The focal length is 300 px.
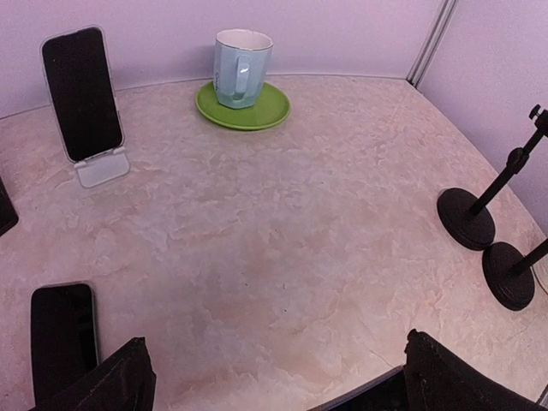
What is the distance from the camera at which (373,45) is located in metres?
0.624

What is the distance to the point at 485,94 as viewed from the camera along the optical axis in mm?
572

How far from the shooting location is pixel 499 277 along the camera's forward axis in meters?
0.331

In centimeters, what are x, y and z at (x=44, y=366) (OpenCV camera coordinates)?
(-20.3, 14.1, 18.5)

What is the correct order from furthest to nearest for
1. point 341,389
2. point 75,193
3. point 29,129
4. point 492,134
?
point 492,134 → point 29,129 → point 75,193 → point 341,389

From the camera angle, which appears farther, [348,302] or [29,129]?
[29,129]

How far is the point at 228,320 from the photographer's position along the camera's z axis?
0.857ft

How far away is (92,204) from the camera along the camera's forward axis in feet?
1.009

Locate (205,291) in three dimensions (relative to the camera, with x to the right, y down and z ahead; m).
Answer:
(-0.066, 0.081, 0.275)

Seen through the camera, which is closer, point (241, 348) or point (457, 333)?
point (241, 348)

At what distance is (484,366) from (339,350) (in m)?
0.193

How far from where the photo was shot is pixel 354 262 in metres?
0.326

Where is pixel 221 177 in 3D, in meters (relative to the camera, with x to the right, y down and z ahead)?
(-0.066, -0.035, 0.369)

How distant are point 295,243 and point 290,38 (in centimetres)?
43.0

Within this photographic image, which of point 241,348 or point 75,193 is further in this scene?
point 75,193

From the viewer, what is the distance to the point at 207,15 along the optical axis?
442mm

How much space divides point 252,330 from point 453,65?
77.4 cm

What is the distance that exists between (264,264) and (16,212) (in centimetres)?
30.9

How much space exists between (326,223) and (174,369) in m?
0.231

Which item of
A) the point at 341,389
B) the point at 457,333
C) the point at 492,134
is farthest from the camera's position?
the point at 492,134

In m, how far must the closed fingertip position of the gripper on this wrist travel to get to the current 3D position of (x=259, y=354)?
0.173

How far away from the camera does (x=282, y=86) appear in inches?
21.29

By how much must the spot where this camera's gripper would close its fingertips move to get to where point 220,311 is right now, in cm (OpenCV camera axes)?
(-5.2, 4.7, 17.1)

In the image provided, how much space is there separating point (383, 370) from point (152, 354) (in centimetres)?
21.5

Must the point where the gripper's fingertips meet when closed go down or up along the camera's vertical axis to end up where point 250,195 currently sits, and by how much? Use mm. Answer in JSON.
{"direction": "up", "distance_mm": 63}

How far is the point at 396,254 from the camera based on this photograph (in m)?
0.344

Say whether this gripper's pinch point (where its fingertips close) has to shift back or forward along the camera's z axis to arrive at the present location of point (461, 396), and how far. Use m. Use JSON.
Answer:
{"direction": "back", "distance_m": 0.037}
